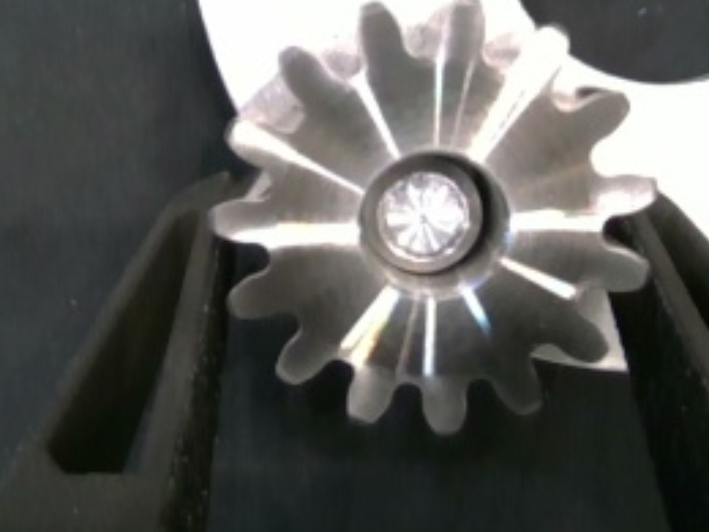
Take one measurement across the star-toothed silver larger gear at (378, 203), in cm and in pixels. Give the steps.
True span ≈ 4.0 cm
Opposite edges: (253, 185), (609, 238)
Span in the image = √((609 - 253)² + (238 - 185)²) = 360 px
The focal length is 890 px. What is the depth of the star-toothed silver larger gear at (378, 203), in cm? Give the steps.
Distance from the camera = focal length × true span / span in the image = 890 × 4.0 / 360 = 9.9 cm
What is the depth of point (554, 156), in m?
0.10
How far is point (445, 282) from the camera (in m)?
0.10
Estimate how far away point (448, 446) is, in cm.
14.8
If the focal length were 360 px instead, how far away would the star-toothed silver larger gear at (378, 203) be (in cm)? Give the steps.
Distance from the camera = focal length × true span / span in the image = 360 × 4.0 / 360 = 4.0 cm
